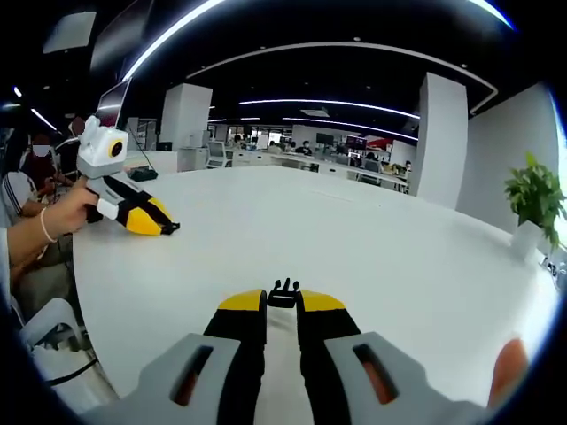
the surface at x=376, y=127 camera depth - 4.3 metres
camera depth of the surface at x=294, y=120 - 4.8 metres
3D distance between the surface at x=227, y=237 and the surface at x=376, y=127 - 5.4 metres
lens-to-surface at x=228, y=126 distance - 5.0 metres
the surface at x=375, y=276/the surface at x=340, y=231 farther from lens - the surface at x=340, y=231
